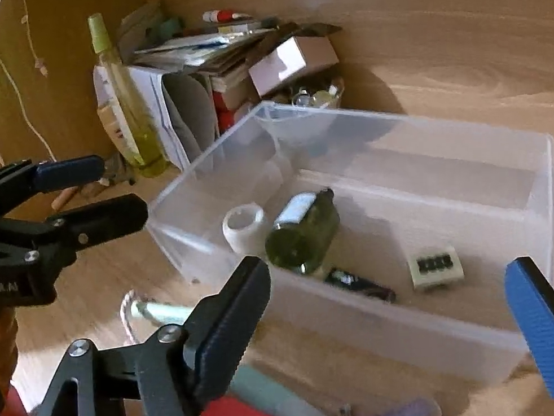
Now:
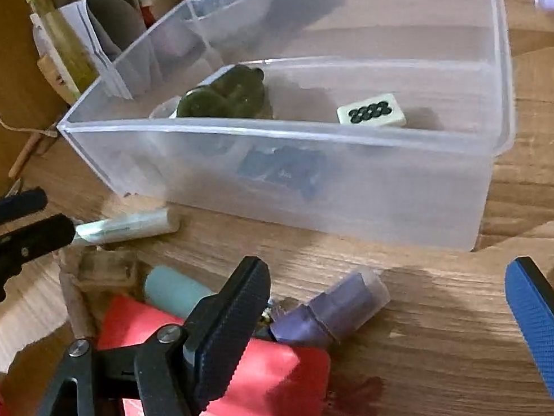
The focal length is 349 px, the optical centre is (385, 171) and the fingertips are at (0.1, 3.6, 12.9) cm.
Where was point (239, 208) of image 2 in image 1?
[313, 324]
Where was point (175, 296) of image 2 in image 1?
[260, 393]
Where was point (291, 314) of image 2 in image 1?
out of view
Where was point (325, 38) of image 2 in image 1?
[391, 161]
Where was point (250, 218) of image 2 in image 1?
[323, 335]
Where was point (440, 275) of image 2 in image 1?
[478, 400]
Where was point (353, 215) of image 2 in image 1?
[414, 352]
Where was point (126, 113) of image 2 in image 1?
[202, 210]
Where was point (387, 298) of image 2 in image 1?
[439, 415]
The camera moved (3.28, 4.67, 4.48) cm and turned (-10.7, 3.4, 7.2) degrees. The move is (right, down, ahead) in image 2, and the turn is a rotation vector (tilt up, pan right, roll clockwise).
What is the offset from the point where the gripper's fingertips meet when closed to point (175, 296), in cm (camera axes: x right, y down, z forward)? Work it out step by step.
In image 1: (260, 393)
Lens distortion: too large to triangulate
Estimated depth ≈ 14.0 cm
Right of the camera ≈ -10.3 cm
Down from the camera ≈ 6.1 cm
From the fingertips = (right, down, depth) − fingertips = (-10.3, 6.1, 14.0) − (0.1, 3.6, 12.9) = (-10.4, 2.5, 1.1) cm
Between the fingers? no
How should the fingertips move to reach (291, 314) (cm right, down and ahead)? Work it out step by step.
In image 1: out of view, so can't triangulate
Estimated depth ≈ 12.1 cm
Right of the camera ≈ -3.6 cm
Down from the camera ≈ 5.4 cm
From the fingertips = (right, down, depth) − fingertips = (-3.6, 5.4, 12.1) − (0.1, 3.6, 12.9) = (-3.7, 1.8, -0.8) cm
Between the fingers? maybe
